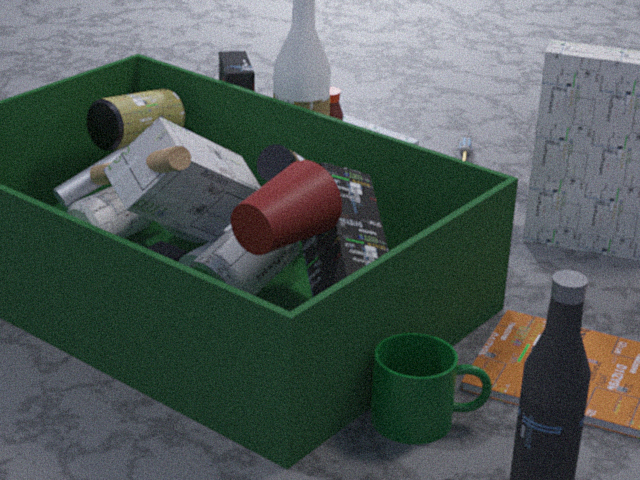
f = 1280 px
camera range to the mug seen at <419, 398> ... 1.24 meters
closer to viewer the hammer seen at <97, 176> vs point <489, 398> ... Point <489, 398>
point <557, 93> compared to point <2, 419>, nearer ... Point <2, 419>
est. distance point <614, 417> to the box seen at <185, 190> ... 0.51 meters
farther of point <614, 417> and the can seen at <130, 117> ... The can seen at <130, 117>
